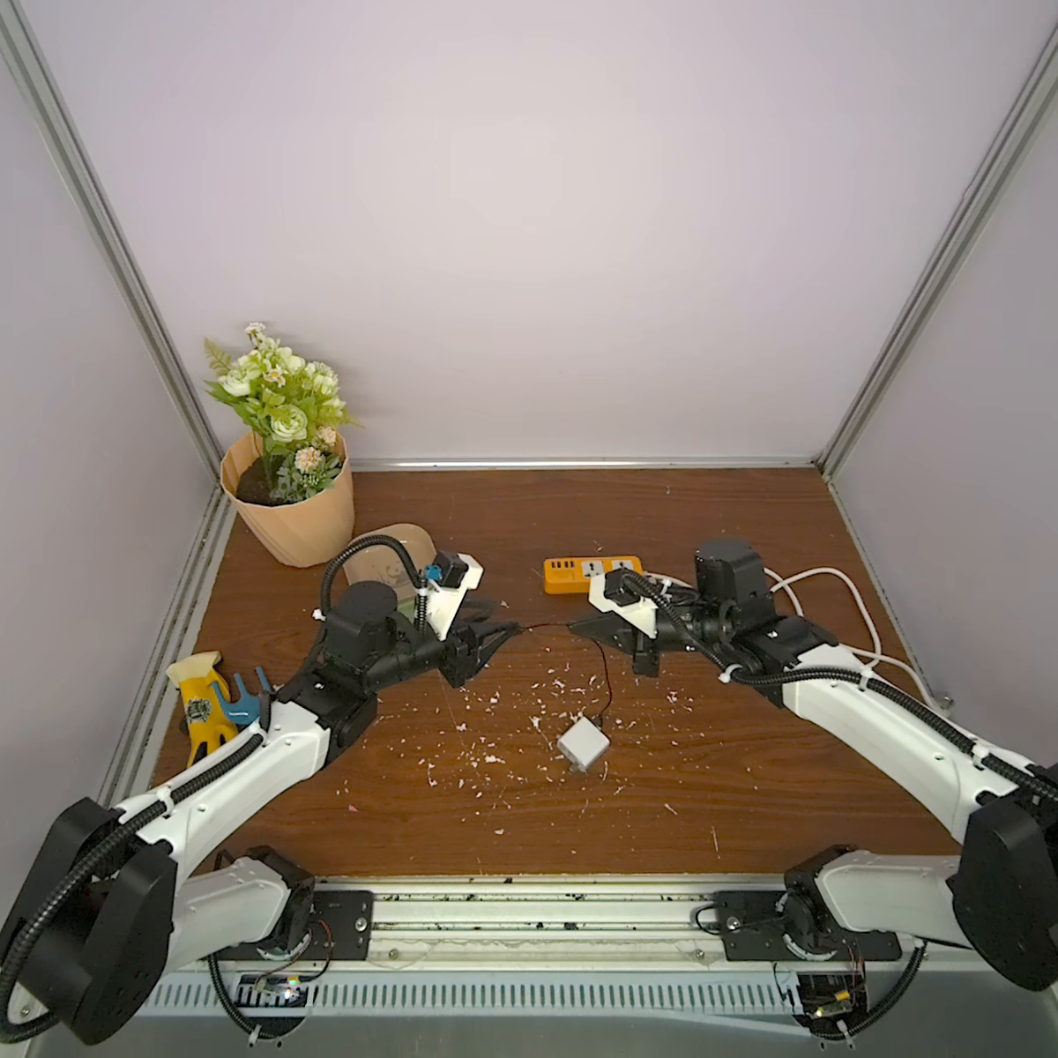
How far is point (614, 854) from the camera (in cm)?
80.1
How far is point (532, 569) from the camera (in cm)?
108.3
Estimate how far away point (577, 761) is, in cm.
85.7
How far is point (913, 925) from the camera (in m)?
0.540
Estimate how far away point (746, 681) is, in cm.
61.6
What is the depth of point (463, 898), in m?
0.784
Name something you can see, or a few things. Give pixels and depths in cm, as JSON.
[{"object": "white USB charger adapter", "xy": [584, 744], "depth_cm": 86.6}, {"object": "white power strip cord", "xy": [780, 585], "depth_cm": 104.8}, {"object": "peach flower pot", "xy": [316, 532], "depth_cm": 98.8}, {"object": "artificial green white flowers", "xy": [295, 410], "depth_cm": 92.7}]
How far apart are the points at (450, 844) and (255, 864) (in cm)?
25.7
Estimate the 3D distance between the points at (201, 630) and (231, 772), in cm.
57.0
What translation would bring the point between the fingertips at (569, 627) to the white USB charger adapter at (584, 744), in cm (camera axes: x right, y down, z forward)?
3.1, 17.5, 9.6
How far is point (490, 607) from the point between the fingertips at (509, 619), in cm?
2.6
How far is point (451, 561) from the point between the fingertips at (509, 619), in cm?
14.2
